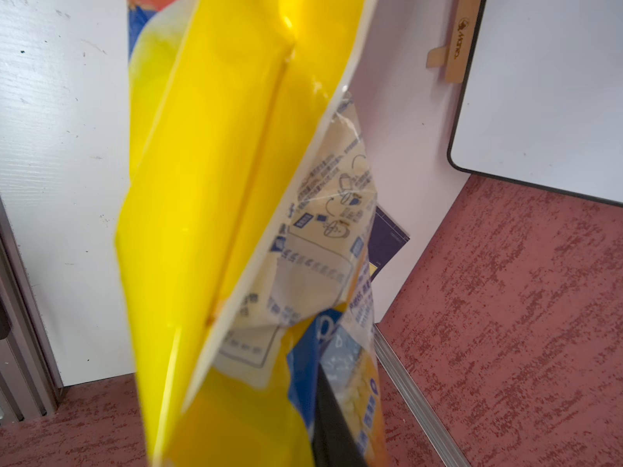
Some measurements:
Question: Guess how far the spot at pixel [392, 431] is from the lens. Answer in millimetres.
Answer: Roughly 616 mm.

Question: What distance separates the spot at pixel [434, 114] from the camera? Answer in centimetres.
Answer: Roughly 42.1 cm.

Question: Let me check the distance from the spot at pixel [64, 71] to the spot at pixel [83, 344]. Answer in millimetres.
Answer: Roughly 365 mm.

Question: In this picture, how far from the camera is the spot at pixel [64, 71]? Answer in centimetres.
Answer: Roughly 21.1 cm.

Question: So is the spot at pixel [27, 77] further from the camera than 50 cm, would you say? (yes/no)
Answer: No.

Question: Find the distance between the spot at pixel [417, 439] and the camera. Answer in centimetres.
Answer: Roughly 62.0 cm.

